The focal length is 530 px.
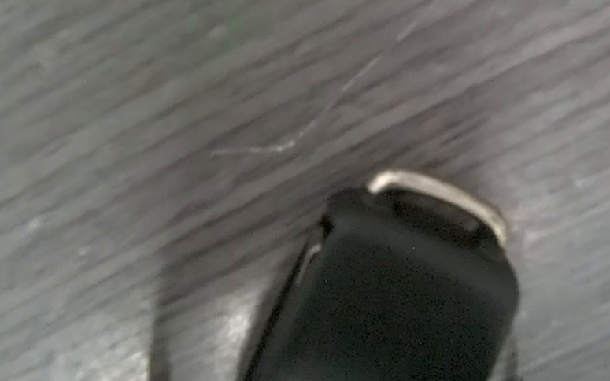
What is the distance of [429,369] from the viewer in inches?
3.04

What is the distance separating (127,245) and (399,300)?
4.6 centimetres

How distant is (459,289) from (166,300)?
0.164 ft

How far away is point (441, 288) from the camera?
0.076 meters

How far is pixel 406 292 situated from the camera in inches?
2.99

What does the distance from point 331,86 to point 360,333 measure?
0.109 feet

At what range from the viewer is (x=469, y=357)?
77 mm

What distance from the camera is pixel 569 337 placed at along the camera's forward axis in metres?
0.094

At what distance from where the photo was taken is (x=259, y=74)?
8.0cm

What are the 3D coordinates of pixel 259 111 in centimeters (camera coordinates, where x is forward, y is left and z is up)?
(8.2, 0.7, 1.2)

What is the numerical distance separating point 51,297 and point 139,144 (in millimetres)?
31

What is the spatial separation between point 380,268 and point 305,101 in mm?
26

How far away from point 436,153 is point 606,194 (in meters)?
0.029

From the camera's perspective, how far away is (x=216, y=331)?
99 mm

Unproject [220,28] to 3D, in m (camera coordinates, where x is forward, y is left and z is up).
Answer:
(0.077, 0.012, 0.023)

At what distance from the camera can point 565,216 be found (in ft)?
0.280

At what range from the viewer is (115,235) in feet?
0.303

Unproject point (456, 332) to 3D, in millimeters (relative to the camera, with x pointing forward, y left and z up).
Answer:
(76, -22, -18)
